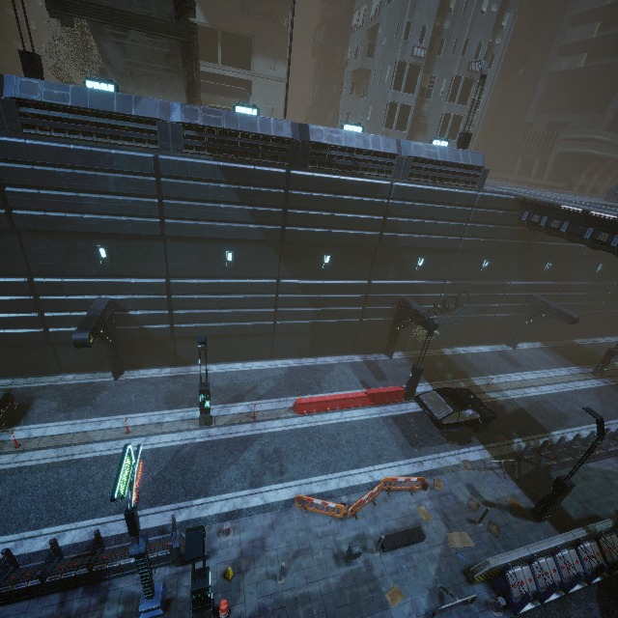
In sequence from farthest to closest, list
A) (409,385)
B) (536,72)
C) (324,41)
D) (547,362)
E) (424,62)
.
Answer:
(536,72)
(324,41)
(424,62)
(547,362)
(409,385)

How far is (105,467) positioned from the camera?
13203mm

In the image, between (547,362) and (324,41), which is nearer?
(547,362)

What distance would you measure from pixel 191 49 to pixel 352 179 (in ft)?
37.4

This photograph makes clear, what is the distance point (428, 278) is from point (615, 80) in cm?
3694

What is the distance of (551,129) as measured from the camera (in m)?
40.2

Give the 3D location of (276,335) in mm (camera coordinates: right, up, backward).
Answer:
(-2125, -1744, -20297)

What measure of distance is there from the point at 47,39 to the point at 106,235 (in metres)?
59.4

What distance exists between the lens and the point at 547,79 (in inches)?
1602

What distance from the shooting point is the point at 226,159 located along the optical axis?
1484 centimetres

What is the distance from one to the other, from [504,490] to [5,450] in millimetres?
22517

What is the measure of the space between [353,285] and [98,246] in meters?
14.0

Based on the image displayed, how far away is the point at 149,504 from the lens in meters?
12.1

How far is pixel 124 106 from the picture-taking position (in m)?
13.1

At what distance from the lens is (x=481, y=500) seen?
46.1 feet

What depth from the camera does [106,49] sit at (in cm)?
1653

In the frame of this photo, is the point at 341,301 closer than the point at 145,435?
No

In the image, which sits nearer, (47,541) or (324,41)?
(47,541)

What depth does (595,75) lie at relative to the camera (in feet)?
117

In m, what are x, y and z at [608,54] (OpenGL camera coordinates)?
(33.96, 28.82, -35.00)

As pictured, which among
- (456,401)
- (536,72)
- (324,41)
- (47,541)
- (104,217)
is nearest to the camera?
(47,541)

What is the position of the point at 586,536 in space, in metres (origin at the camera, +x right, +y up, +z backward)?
(11.29, -9.25, -12.57)

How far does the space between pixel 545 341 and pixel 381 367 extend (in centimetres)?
1800
